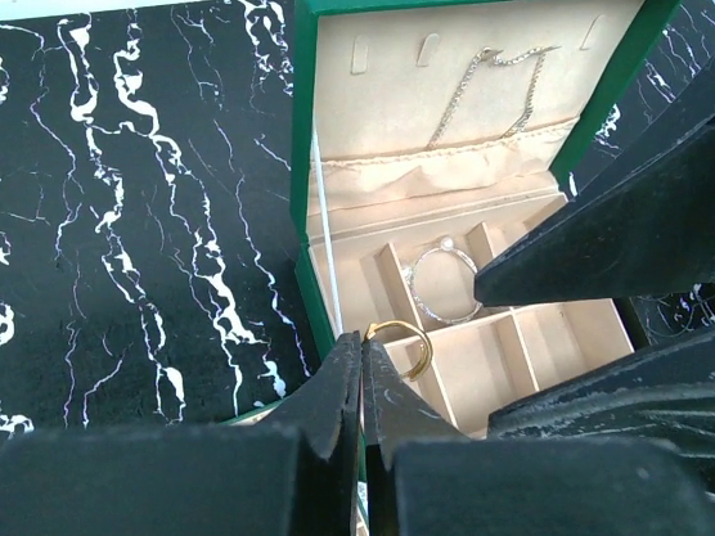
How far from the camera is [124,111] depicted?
428mm

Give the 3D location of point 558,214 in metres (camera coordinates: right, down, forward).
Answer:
(0.056, -0.015, 0.139)

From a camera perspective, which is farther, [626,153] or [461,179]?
[461,179]

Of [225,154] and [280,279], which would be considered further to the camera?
[225,154]

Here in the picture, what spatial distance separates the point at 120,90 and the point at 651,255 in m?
0.43

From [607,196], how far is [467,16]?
18.3 cm

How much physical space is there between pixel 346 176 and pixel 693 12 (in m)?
0.59

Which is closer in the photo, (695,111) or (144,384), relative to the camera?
(695,111)

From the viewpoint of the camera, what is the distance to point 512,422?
0.384ft

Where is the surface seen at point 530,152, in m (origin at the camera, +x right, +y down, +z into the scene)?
(0.133, -0.089, 0.383)

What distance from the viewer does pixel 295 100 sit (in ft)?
0.89

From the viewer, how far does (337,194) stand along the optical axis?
352 mm

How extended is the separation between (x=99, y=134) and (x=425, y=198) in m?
0.27

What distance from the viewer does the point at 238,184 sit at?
0.43 m

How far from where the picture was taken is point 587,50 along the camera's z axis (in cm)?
32.7

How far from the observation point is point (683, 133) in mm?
118

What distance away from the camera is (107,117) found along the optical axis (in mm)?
423
